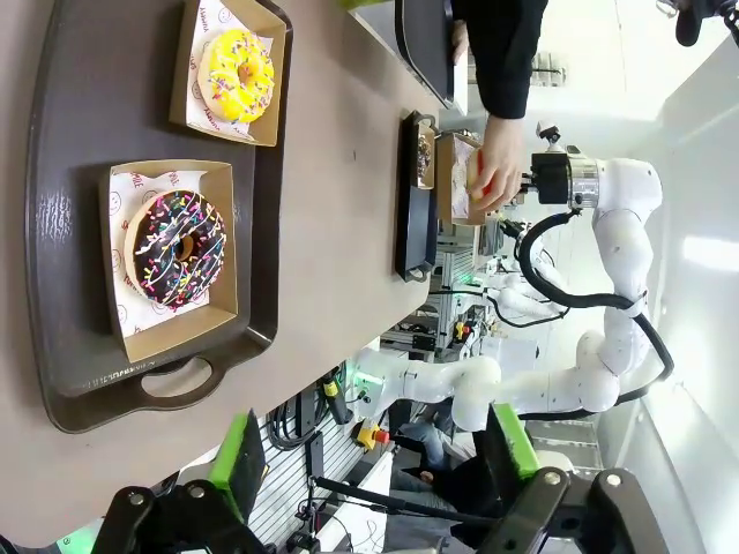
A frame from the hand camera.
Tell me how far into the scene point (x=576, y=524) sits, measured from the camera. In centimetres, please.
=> 8.4
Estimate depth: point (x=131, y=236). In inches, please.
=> 10.8
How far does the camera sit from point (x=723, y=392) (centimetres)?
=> 205.6
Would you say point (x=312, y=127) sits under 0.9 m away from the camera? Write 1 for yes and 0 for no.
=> 1
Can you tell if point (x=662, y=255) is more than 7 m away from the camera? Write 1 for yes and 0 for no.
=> 0
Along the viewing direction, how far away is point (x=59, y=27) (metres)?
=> 0.194
